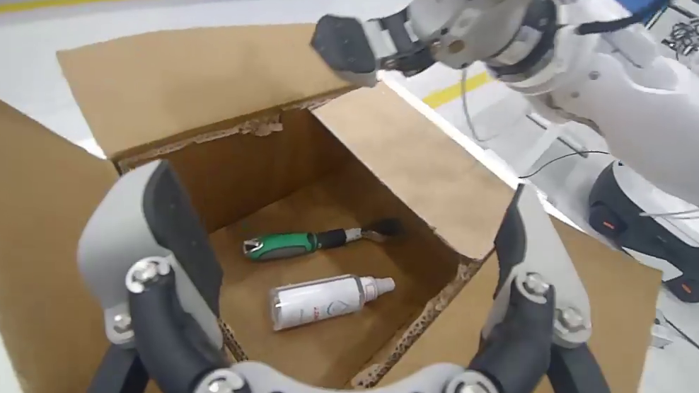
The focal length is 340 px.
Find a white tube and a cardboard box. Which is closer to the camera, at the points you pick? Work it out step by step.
White tube: pixel (296, 304), depth ≈ 32.8 cm
Cardboard box: pixel (271, 144), depth ≈ 37.1 cm
Depths: 32.8 < 37.1
Closer: white tube
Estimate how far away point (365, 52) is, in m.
0.224
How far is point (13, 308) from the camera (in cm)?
10.7
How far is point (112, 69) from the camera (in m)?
0.286
